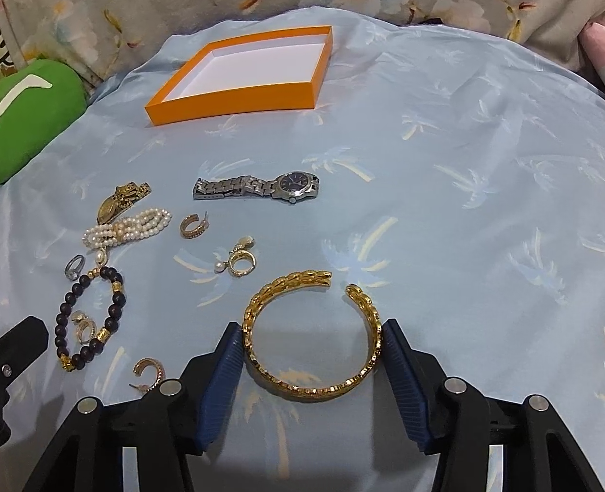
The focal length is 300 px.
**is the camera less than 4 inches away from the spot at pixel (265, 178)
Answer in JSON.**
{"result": false}

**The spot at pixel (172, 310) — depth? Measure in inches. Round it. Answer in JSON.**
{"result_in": 6}

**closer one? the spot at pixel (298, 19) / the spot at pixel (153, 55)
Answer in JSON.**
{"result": "spot at pixel (298, 19)"}

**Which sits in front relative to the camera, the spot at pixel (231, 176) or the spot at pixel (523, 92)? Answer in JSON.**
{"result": "spot at pixel (231, 176)"}

